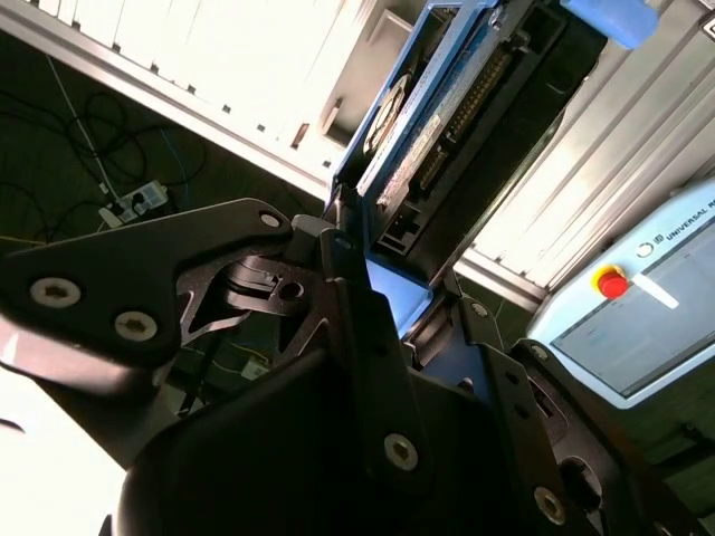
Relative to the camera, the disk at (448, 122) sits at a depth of 11.9 centimeters.
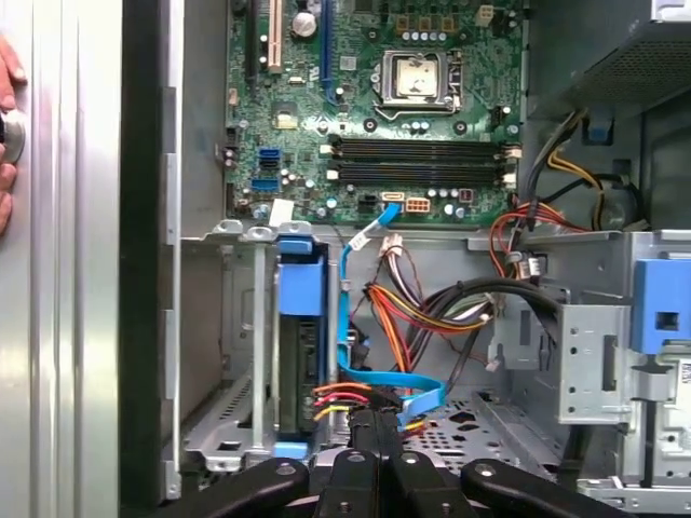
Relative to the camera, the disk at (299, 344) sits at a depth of 22.8 centimeters.
